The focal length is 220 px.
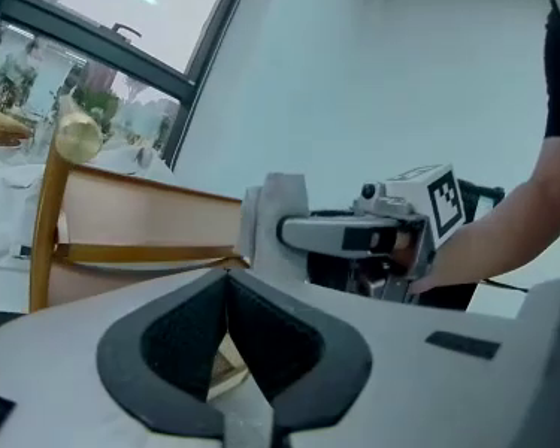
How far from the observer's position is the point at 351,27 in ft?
3.993

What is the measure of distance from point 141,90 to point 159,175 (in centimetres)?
41.4

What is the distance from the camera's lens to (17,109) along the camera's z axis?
15.31 inches

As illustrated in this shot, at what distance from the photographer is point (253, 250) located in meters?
0.208

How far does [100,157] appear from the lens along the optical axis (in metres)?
0.618

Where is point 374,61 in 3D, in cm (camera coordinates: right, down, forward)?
(75.0, -109.8, 135.9)

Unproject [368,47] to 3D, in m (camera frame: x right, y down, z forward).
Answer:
(0.750, -1.257, 1.373)

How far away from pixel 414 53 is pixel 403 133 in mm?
616

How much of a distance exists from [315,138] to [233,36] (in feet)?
2.346

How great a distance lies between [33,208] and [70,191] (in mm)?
357

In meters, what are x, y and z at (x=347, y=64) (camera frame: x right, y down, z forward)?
(0.513, -1.024, 1.294)

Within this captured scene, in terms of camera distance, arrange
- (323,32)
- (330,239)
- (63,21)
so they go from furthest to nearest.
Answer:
(323,32) → (63,21) → (330,239)

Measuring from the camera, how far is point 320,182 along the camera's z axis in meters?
1.454

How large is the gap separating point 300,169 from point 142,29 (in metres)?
1.044

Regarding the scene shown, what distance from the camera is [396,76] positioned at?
4.327ft

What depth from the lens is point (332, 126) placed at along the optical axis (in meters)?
1.359

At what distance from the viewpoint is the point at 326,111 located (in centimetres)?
125.3

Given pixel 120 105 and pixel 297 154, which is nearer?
pixel 120 105

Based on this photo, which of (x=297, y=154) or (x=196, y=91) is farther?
(x=297, y=154)

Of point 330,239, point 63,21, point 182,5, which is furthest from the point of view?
point 182,5

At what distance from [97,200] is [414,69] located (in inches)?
72.99

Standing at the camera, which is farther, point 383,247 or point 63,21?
point 63,21

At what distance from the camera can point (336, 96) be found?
1297mm
